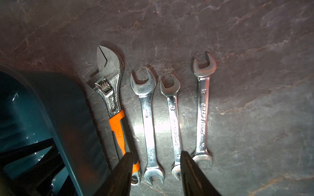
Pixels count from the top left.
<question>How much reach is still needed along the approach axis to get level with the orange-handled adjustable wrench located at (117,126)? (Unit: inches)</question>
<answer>Around 2.3 in forward.</answer>
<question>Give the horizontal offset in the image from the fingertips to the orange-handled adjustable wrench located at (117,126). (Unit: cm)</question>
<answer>Something like 5.4 cm to the left.</answer>
